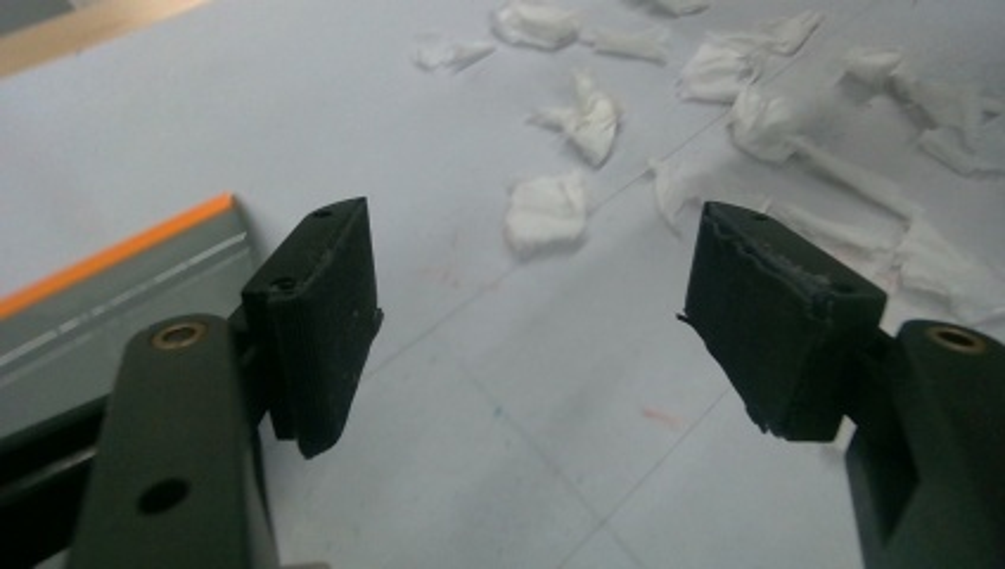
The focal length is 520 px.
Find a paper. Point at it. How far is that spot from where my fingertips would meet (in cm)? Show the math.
Where the fingertips would meet: pixel (525, 262), depth ≈ 10.8 cm
Paper: pixel (548, 200), depth ≈ 23.7 cm
Forward = object depth - fingertip depth = 23.7 - 10.8 = 12.9 cm
Right of the fingertips ≈ 1.6 cm
Down from the fingertips ≈ -3.4 cm
Distance = √(forward² + right² + down²) = √(12.9² + 1.6² + (-3.4)²) = 13.4 cm
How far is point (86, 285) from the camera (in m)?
0.21
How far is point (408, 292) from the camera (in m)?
0.21
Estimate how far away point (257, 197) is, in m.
0.24
